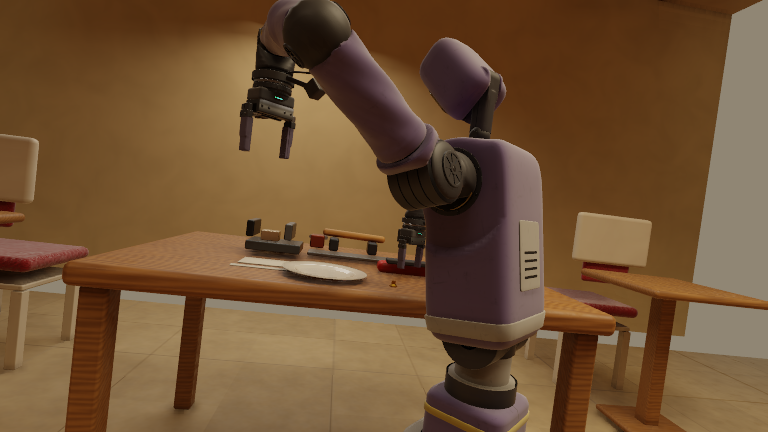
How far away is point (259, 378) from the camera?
7.124 ft

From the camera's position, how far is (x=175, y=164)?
3712mm

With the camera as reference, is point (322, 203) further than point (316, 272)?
Yes

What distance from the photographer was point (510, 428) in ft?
2.138

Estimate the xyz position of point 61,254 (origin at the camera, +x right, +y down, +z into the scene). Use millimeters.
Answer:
(-1661, 198, 2151)

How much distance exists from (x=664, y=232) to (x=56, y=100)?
19.060ft

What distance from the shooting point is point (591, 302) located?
2.600 metres

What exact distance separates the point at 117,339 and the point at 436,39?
3.460 m

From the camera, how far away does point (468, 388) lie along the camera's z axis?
0.668 m

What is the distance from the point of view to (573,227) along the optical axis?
13.550ft

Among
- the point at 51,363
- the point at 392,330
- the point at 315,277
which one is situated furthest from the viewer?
the point at 392,330

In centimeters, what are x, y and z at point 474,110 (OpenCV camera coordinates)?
(16.0, -18.7, 73.9)

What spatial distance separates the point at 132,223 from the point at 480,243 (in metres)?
3.874

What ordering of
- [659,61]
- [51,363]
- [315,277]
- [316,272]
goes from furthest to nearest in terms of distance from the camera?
[659,61], [51,363], [316,272], [315,277]

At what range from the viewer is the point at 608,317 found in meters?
1.121

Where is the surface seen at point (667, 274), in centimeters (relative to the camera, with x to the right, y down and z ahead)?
(289.0, 59.6, 425.9)

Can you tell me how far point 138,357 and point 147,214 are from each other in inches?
72.07

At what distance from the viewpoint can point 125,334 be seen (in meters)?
2.534

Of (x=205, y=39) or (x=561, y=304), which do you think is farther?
(x=205, y=39)

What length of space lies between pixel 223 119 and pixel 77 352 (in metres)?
3.057

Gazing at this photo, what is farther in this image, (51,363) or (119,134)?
(119,134)

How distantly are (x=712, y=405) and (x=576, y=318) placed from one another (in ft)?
7.487

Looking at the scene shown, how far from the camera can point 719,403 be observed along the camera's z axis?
261.3cm
